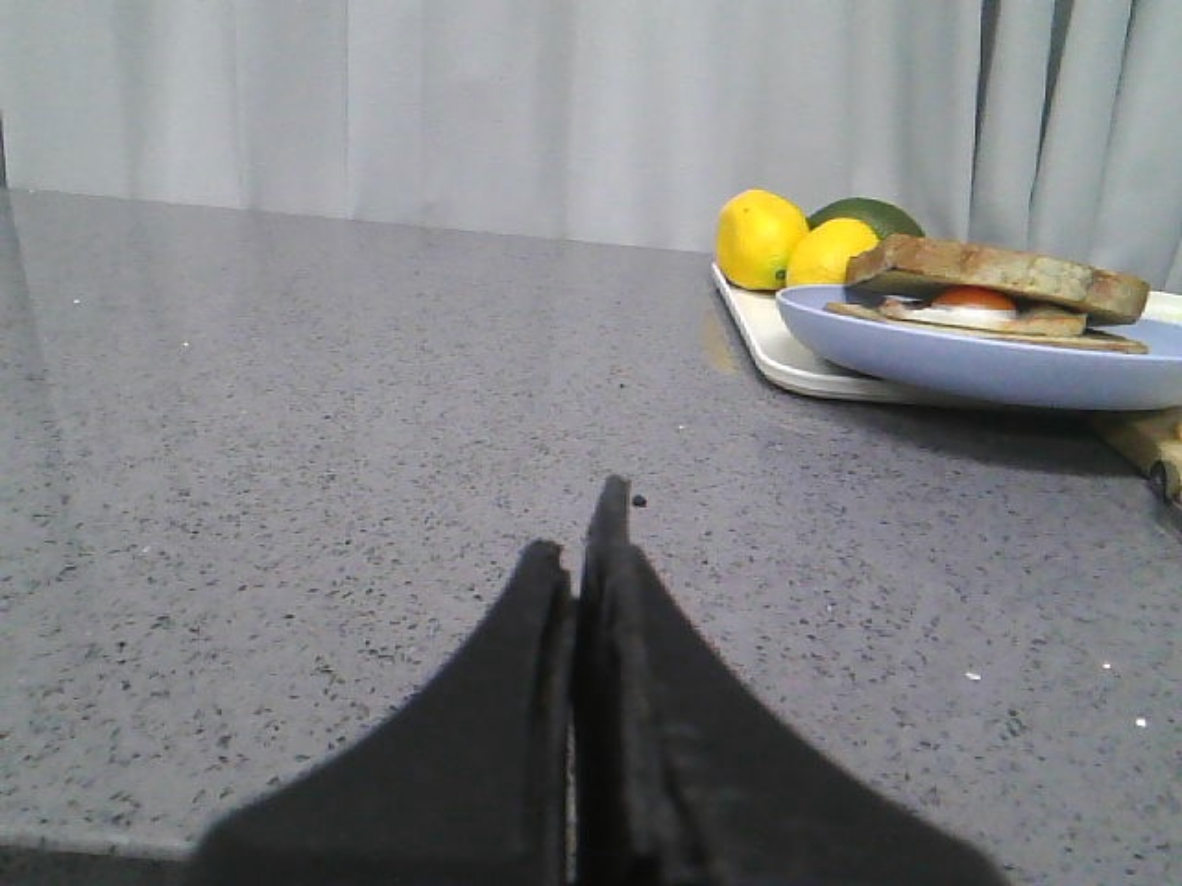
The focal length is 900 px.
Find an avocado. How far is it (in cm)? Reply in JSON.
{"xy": [868, 211], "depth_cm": 64.2}
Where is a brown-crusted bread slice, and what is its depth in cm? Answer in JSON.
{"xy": [998, 275], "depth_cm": 45.5}
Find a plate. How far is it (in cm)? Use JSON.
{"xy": [979, 366], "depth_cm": 38.8}
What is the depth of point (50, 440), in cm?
35.4
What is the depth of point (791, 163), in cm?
76.0
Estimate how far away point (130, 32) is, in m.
0.723
